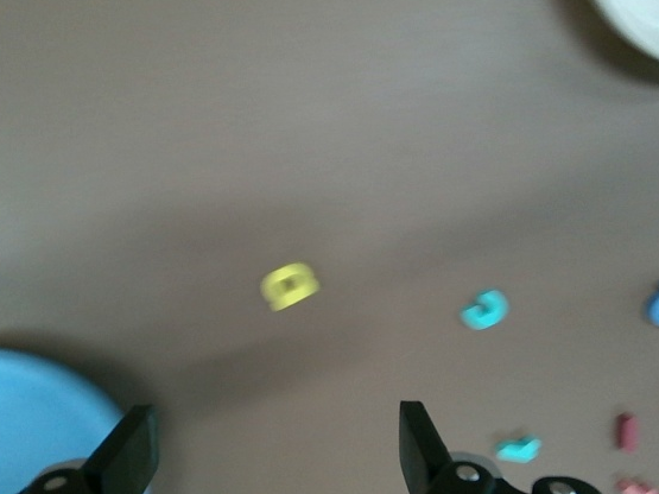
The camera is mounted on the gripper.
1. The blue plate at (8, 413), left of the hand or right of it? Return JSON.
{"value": "left"}
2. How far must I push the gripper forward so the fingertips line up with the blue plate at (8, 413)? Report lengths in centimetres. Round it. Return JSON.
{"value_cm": 13}
